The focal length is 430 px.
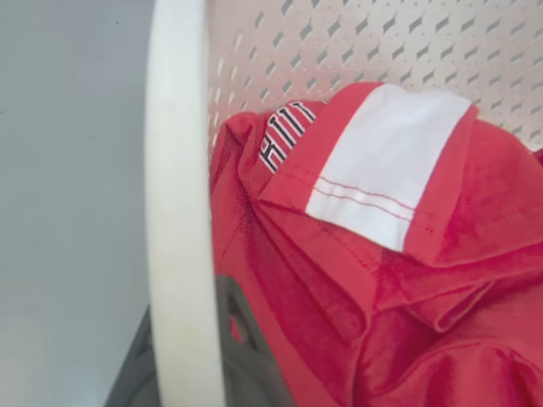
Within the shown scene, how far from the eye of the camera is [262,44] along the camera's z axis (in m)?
0.17

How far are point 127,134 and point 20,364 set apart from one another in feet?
0.47

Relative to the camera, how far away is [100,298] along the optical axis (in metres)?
0.22

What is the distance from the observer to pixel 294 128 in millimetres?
181

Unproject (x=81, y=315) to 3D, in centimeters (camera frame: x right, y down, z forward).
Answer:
(-10.1, 6.0, 21.3)

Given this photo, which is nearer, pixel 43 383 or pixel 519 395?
pixel 519 395

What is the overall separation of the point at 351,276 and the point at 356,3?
108mm

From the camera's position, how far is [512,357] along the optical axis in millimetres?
144

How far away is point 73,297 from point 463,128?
19.8 centimetres

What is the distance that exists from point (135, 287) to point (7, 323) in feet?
0.23

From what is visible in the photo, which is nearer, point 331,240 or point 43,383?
point 331,240

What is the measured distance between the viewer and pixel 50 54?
10.05 inches

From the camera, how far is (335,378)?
0.514ft

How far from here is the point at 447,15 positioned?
19.0cm

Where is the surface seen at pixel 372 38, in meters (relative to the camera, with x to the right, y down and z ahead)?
(0.042, -0.070, 0.191)

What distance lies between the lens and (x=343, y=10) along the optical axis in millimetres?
179

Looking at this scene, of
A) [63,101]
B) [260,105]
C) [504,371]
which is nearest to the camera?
[504,371]

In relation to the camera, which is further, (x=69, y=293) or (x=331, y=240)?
(x=69, y=293)

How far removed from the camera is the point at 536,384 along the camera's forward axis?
143 mm

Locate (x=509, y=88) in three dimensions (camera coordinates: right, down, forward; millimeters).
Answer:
(111, -54, 220)

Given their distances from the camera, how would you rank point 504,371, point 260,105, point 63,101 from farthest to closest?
point 63,101 → point 260,105 → point 504,371

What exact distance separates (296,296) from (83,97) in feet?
0.59

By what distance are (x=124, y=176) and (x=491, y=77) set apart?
7.56 inches
